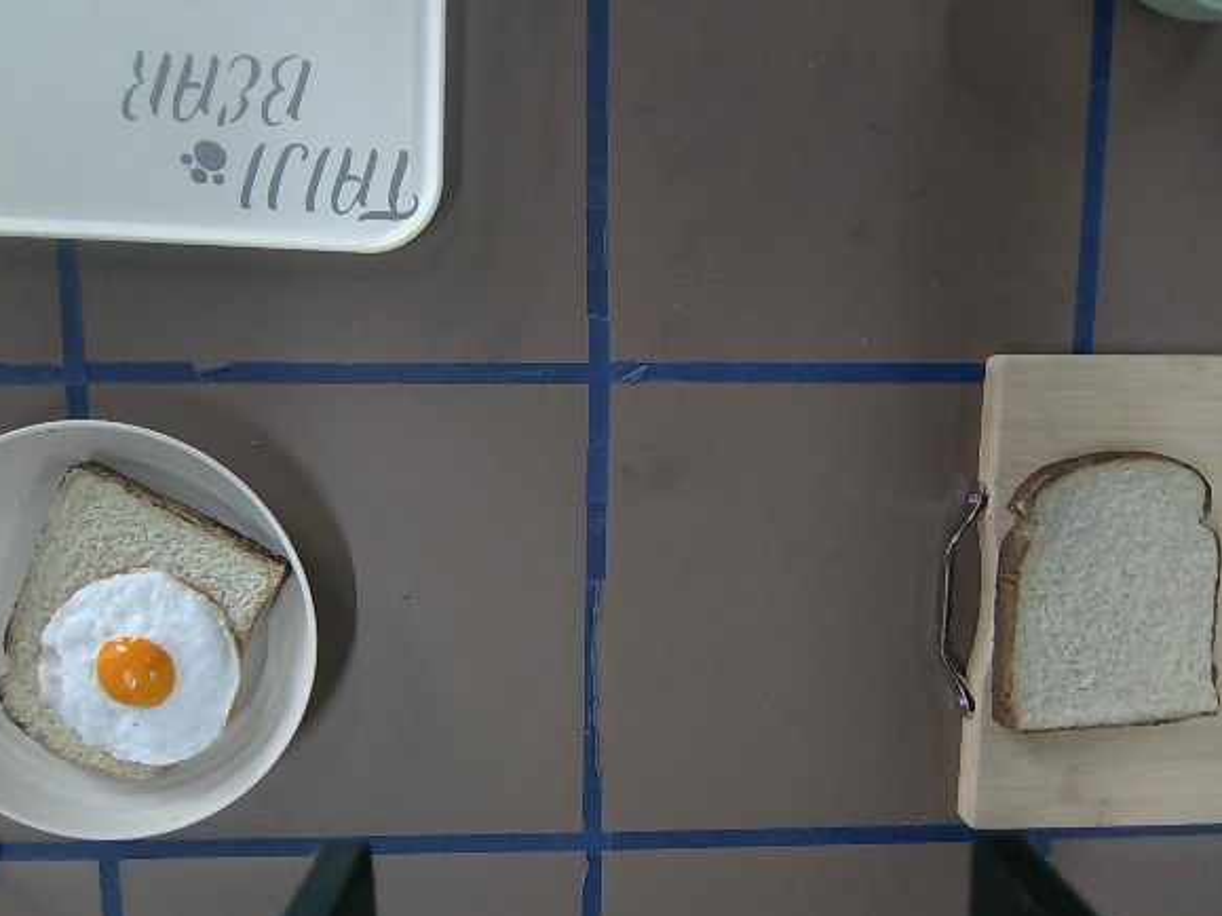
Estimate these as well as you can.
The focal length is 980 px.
Q1. How wide does the bread located at <1111, 558> measure?
(1) 43 mm (2) 67 mm (3) 106 mm (4) 27 mm
A1. 3

Q2. If I'm looking through this camera, how far away is the bread located at <1111, 558>?
(1) 465 mm (2) 1053 mm (3) 309 mm (4) 700 mm
A2. 1

